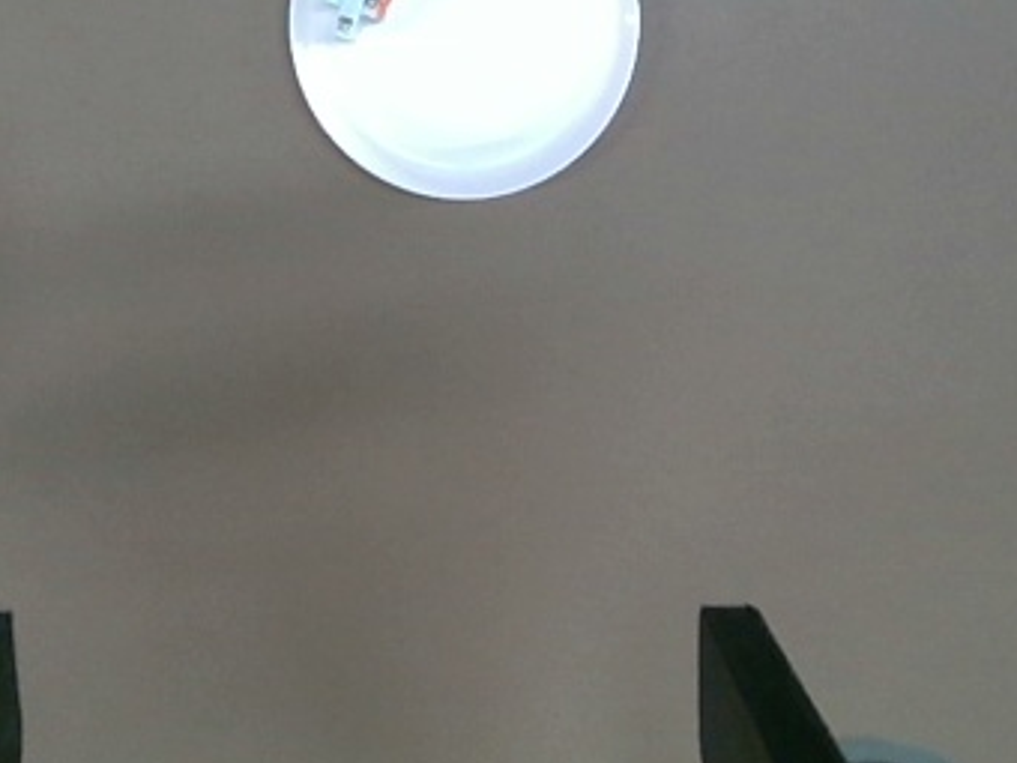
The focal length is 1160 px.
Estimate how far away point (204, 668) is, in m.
0.693
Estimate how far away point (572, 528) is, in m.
0.670
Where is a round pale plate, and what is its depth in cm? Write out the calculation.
Location: (492, 79)
Opposite edges: (291, 23), (638, 23)
Span in the image = 638 - 291 = 347 px
True span ≈ 18.4 cm
Depth = focal length × true span / span in the image = 1160 × 18.4 / 347 = 61.5 cm
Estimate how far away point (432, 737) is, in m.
0.695
